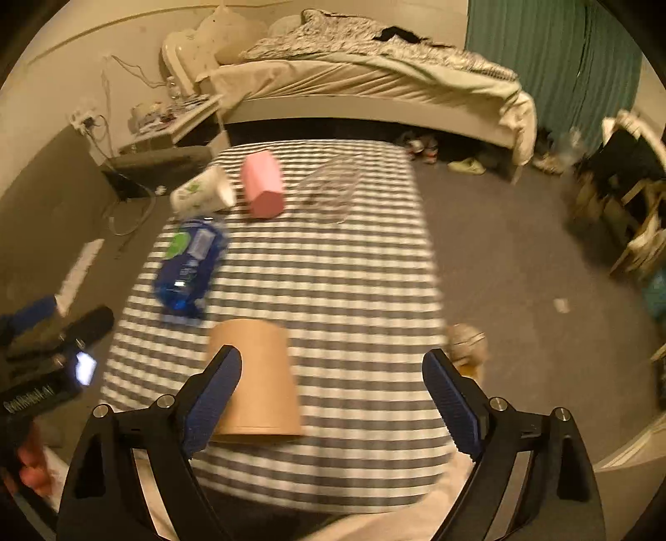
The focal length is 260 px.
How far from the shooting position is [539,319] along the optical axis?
30.73 inches

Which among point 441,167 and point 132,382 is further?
point 441,167

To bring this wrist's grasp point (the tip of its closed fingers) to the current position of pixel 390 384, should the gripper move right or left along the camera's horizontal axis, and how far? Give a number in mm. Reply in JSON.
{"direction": "right", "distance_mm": 53}

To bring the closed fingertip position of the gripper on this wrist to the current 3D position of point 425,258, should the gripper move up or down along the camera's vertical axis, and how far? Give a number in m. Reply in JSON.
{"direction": "up", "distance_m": 0.062}

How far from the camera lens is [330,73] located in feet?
3.263

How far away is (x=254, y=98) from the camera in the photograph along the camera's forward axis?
1119mm

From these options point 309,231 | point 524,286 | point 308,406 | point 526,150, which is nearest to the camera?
point 308,406

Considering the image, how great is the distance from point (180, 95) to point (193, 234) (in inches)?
44.09

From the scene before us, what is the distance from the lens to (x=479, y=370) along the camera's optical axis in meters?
0.632

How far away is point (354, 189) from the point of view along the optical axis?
380mm

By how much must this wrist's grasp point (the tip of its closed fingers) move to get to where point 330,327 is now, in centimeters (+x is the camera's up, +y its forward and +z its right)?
(-1.2, 12.8, -0.3)

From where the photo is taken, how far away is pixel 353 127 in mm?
1450

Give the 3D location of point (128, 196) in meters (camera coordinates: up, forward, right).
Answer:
(0.337, 0.756, -0.827)

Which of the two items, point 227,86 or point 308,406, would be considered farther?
point 227,86

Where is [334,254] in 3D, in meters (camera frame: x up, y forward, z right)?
(0.031, 0.310, 0.002)

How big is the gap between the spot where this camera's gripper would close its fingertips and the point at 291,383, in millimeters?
75

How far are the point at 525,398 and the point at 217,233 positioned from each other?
0.982m

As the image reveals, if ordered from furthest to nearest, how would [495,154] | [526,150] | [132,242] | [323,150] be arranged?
1. [495,154]
2. [526,150]
3. [132,242]
4. [323,150]

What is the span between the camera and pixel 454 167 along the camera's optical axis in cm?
132.3

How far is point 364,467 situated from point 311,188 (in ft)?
1.227

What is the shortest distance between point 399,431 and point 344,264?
0.628 ft

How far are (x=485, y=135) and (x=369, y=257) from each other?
4.479 feet

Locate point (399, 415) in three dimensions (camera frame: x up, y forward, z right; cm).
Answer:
(-12.4, 20.5, 6.1)

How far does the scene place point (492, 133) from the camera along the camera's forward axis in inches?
41.62

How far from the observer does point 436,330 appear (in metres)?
0.251

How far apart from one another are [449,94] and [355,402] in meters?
1.423

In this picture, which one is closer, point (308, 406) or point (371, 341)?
point (308, 406)
